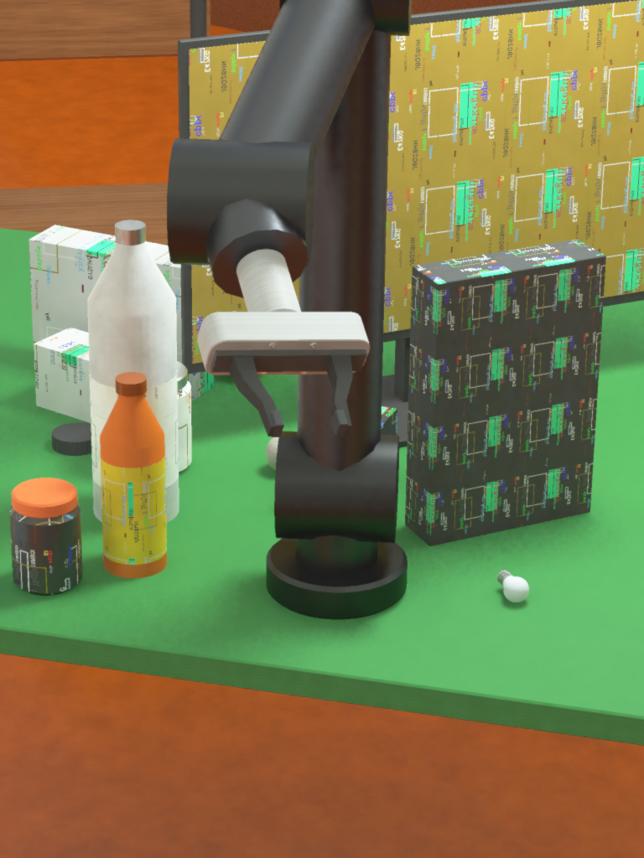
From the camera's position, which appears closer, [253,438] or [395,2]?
[395,2]

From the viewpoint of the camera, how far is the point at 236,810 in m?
3.29

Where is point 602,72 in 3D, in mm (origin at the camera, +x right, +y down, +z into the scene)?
(308, -392, 2700)

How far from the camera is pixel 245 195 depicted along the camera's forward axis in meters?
1.98

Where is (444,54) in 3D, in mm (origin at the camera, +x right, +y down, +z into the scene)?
(130, -398, 2608)

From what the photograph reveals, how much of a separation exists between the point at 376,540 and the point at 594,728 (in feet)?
0.93

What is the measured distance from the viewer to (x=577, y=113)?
270.7 cm

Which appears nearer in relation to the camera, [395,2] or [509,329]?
[395,2]

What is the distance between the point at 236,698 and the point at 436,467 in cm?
120.0

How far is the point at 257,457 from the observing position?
265.5 centimetres

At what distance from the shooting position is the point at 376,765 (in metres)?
3.39

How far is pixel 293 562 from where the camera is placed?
2.36 m

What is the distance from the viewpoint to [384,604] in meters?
2.33

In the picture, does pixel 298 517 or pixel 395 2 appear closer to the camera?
pixel 395 2

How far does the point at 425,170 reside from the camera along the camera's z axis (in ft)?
8.71

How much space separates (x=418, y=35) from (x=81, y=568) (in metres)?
0.68

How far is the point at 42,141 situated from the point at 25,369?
3162mm
